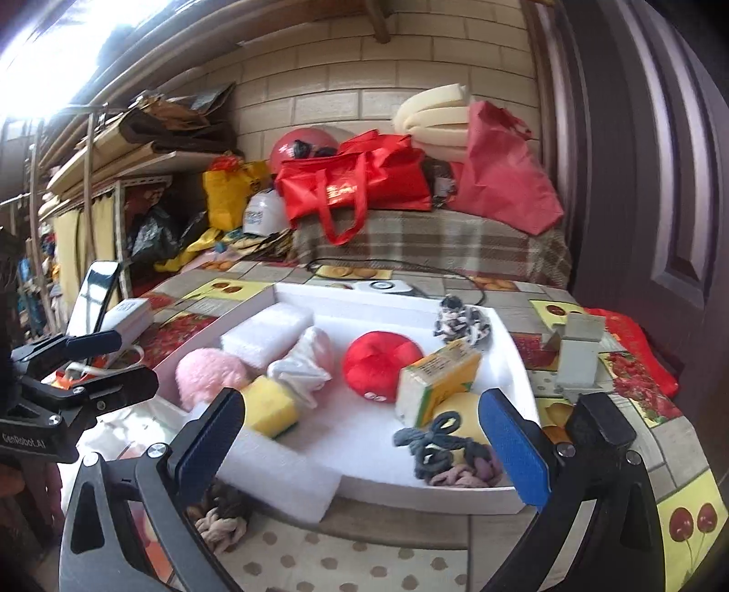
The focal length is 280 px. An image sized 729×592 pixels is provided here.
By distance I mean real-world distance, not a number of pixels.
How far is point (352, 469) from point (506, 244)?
1.908 feet

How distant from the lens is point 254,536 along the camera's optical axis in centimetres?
11.5

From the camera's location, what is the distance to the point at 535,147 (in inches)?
27.20

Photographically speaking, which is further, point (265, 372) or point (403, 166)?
point (403, 166)

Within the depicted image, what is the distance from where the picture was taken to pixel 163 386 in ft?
0.630

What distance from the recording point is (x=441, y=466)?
5.46 inches

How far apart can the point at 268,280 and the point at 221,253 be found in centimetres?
37.7

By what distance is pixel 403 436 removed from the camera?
0.484ft

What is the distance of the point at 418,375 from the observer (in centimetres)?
18.4

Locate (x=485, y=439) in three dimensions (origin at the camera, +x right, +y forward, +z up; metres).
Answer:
(0.081, 0.158, -0.086)

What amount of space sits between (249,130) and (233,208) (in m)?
0.426

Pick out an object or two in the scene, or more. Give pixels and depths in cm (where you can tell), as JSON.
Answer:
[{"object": "green-and-yellow scouring sponge", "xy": [269, 407], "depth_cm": 18.0}, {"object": "grey hair tie", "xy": [428, 446]}, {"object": "loose white foam slab", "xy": [283, 474], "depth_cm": 11.0}, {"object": "pale yellow round sponge", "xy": [459, 410]}]

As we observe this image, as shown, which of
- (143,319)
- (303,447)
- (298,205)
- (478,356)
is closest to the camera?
(303,447)

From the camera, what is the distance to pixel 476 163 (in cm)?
54.5

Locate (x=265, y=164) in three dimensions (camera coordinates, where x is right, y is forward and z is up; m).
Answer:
(-0.359, 0.910, 0.539)

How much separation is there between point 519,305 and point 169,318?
1.863 feet

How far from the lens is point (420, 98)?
1.860 feet

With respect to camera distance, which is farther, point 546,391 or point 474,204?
point 474,204
